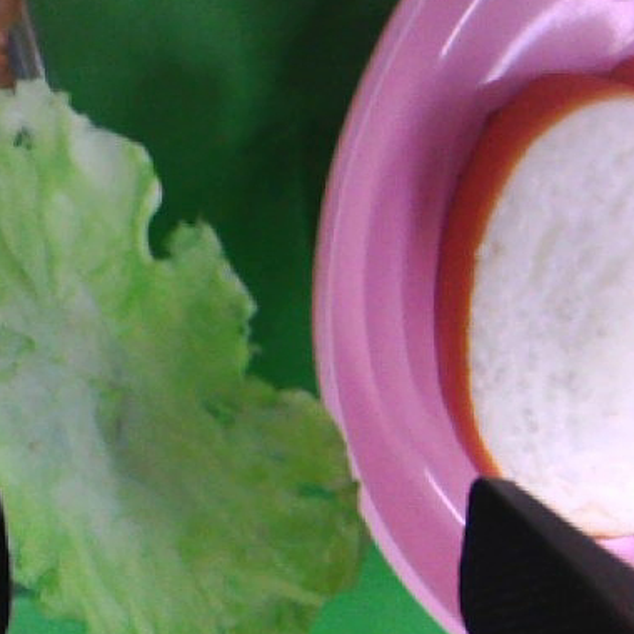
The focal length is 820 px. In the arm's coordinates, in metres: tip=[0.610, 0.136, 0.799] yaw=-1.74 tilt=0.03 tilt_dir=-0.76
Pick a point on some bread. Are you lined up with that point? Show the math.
Bread: pixel (604, 294)
Spot straight below the gripper: (231, 541)
Gap right in the image: about 0.072 m
Gap up in the image: about 0.025 m
Image right, in the arm's axes = (cos(yaw), sin(yaw)) = (cos(-1.74), sin(-1.74)) = (-0.168, -0.986)
Image up, in the arm's axes = (-sin(yaw), cos(yaw)) = (0.986, -0.168)
Move = gap right * image right + gap up * image up = 0.072 * (-0.168, -0.986) + 0.025 * (0.986, -0.168) = (0.013, -0.075) m
New position = tip + move = (0.610, 0.136) + (0.013, -0.075) = (0.623, 0.061) m
Distance to move = sqrt(0.013^2 + (-0.075)^2) = 0.076 m
Lined up (within 0.02 m)? 0.076 >= 0.02, so no
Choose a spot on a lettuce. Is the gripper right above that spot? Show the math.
Lettuce: pixel (70, 361)
Spot straight below the gripper: (231, 541)
Gap right in the image: about -0.025 m
Gap up in the image: about 0.021 m
Image right, in the arm's axes = (cos(yaw), sin(yaw)) = (cos(-1.74), sin(-1.74)) = (-0.168, -0.986)
Image up, in the arm's axes = (-sin(yaw), cos(yaw)) = (0.986, -0.168)
Move = gap right * image right + gap up * image up = -0.025 * (-0.168, -0.986) + 0.021 * (0.986, -0.168) = (0.025, 0.021) m
New position = tip + move = (0.610, 0.136) + (0.025, 0.021) = (0.635, 0.157) m
Distance to move = sqrt(0.025^2 + 0.021^2) = 0.033 m
Lined up (within 0.02 m)? 0.033 >= 0.02, so no
